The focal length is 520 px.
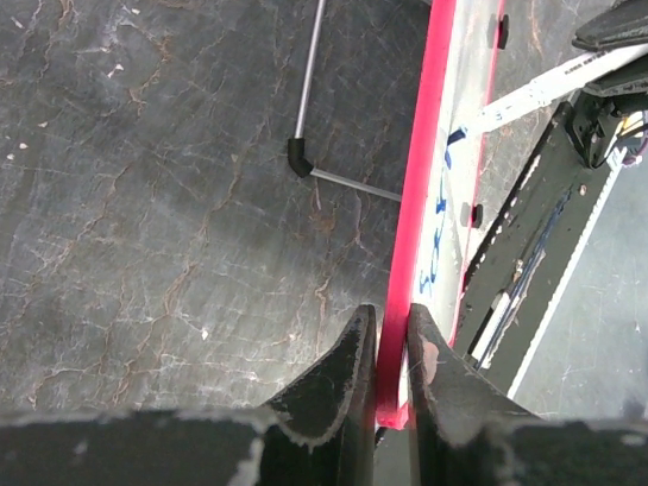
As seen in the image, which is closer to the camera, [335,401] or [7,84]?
[335,401]

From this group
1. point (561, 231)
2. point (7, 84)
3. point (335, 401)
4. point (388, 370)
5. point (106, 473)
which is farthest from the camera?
point (561, 231)

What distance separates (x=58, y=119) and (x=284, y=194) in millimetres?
126

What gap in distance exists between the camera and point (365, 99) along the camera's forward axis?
36.7 centimetres

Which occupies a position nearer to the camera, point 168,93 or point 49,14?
point 49,14

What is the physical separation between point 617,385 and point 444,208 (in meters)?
0.562

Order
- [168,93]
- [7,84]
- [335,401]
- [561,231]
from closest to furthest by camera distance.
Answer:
1. [335,401]
2. [7,84]
3. [168,93]
4. [561,231]

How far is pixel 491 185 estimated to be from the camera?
1.465ft

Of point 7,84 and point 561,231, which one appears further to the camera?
point 561,231

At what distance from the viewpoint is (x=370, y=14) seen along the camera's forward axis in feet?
1.200

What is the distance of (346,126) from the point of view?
36.0 centimetres

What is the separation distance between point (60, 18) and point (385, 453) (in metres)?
0.345

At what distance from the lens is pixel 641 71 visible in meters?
0.155

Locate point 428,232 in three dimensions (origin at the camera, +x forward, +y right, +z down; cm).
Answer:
(14.4, 3.0, -0.3)

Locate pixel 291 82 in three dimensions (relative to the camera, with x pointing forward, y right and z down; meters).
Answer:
(0.336, -0.019, -0.102)

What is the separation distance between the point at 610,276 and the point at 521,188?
0.668ft

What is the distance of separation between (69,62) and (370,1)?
20.0 cm

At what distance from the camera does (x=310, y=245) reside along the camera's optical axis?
13.71 inches

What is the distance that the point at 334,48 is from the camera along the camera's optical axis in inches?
13.85

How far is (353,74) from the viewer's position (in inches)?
14.19

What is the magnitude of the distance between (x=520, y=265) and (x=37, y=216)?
1.262 ft

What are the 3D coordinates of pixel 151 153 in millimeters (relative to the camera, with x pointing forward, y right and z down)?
(294, -91, -48)

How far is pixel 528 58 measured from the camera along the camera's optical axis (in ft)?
1.531
